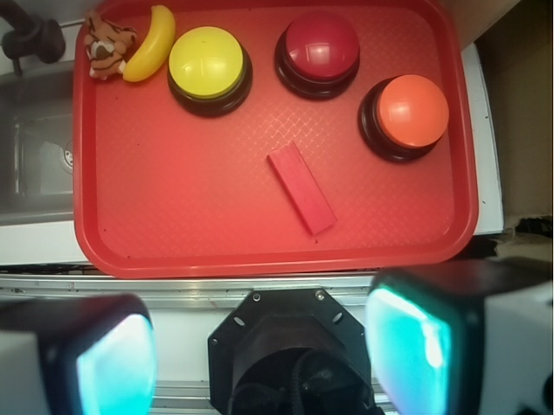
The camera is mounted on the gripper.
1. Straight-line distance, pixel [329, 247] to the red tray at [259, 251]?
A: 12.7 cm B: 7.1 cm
B
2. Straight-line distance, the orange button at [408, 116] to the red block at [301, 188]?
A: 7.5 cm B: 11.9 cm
B
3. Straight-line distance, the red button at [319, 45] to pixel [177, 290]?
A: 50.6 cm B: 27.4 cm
B
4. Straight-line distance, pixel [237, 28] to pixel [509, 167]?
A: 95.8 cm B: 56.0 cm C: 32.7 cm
C
